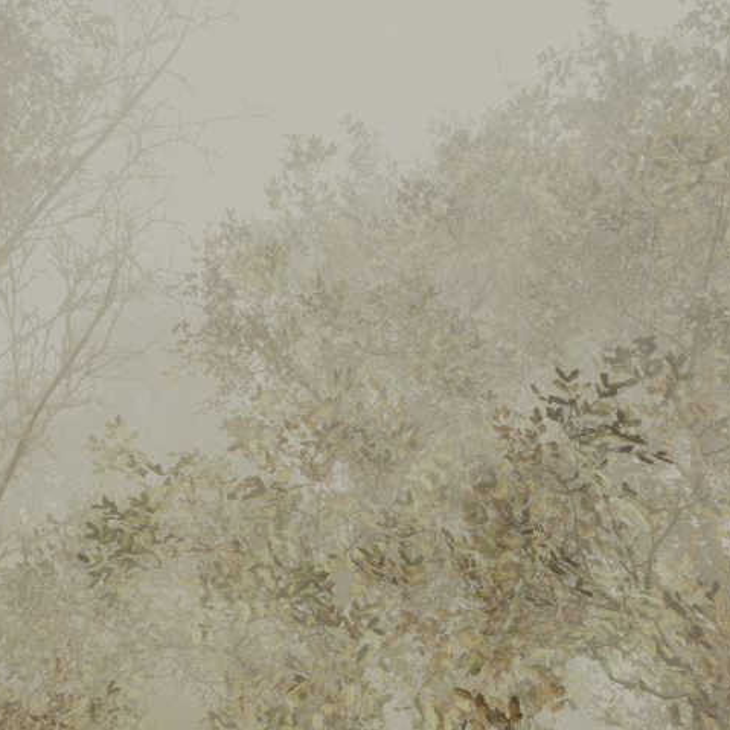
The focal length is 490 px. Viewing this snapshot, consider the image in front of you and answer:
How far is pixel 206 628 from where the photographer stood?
663cm

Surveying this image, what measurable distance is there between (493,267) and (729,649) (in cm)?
642

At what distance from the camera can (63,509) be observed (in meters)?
20.8

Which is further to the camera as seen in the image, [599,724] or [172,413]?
[172,413]

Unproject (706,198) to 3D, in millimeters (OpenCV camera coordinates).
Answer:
(4377, -2143, 6436)

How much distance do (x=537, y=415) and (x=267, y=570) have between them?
3461mm

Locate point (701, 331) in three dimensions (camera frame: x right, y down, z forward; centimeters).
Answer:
(400, -40, 595)

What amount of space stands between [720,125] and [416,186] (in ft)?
11.4

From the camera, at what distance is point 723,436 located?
474cm

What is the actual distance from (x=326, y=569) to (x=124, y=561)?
8.81 ft

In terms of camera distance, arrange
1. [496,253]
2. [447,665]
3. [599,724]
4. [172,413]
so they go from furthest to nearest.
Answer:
[172,413], [599,724], [496,253], [447,665]

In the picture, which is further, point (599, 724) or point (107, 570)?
point (599, 724)

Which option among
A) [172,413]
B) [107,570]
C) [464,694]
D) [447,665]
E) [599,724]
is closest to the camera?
[464,694]

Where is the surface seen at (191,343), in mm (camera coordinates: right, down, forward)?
(-7715, -959, 21275)

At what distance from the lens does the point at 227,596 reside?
6847 millimetres

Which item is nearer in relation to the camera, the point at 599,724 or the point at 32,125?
the point at 32,125

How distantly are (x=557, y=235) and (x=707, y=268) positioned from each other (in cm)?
193

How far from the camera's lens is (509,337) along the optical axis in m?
8.47

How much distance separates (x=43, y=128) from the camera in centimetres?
869

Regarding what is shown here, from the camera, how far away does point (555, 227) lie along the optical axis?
6.88 metres

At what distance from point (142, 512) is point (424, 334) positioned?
167 inches

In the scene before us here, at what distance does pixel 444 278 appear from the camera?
11007 mm

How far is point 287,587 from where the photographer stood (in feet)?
15.4
